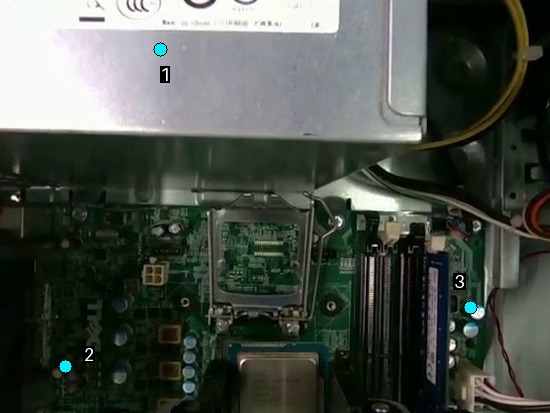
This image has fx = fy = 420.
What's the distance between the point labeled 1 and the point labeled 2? 8 in
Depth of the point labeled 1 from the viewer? 3 in
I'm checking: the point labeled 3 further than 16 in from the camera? no
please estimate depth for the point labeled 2 8 in
